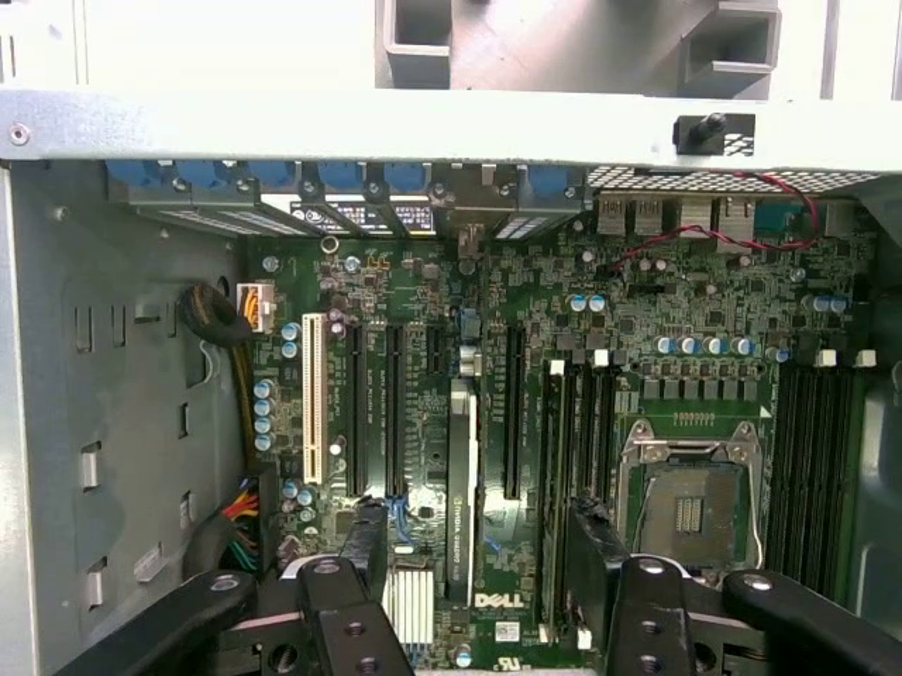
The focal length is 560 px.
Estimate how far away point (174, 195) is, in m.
0.17
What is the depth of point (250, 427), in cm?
28.8
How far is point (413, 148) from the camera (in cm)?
13.1
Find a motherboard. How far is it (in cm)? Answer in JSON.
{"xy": [499, 383], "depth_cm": 28.7}
